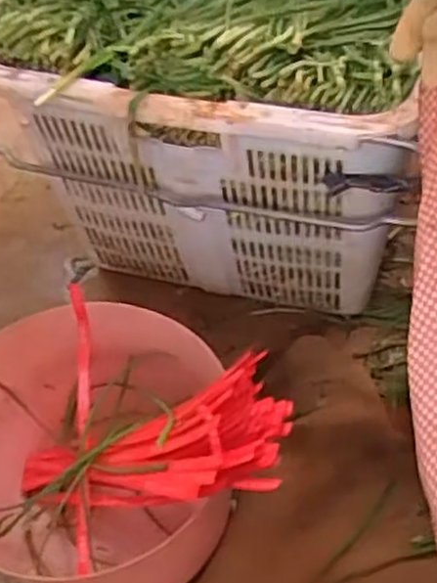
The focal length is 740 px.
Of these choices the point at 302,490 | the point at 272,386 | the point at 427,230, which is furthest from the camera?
the point at 272,386

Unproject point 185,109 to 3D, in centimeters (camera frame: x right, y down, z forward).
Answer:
(-3.0, -16.9, 68.3)

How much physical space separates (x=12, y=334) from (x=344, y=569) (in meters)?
0.427

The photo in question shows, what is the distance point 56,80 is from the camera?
2.368 feet

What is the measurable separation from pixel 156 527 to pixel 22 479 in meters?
0.178

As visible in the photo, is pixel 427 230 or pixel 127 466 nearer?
pixel 427 230

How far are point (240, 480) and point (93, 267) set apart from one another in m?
0.547

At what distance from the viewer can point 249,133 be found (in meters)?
0.676

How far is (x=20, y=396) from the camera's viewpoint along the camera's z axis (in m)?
0.849

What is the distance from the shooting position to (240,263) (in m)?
0.907

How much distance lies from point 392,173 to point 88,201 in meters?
0.381

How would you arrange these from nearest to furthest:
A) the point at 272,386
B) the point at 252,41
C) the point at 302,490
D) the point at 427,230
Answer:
the point at 427,230 < the point at 252,41 < the point at 302,490 < the point at 272,386

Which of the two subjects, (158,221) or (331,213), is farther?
(158,221)

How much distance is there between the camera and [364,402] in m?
0.862

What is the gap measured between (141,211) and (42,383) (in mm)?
226

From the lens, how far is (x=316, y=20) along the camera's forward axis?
0.796m

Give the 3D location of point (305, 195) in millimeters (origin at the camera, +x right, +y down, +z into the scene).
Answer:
(91, -101, 762)

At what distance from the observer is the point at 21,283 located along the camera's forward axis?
108.6 centimetres

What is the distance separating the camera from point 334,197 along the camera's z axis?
748mm

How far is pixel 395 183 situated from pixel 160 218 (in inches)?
11.74

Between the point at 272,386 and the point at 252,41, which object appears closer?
the point at 252,41

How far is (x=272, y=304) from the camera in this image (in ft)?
3.228

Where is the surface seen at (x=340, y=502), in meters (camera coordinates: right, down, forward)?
(0.134, 0.230, 0.802)
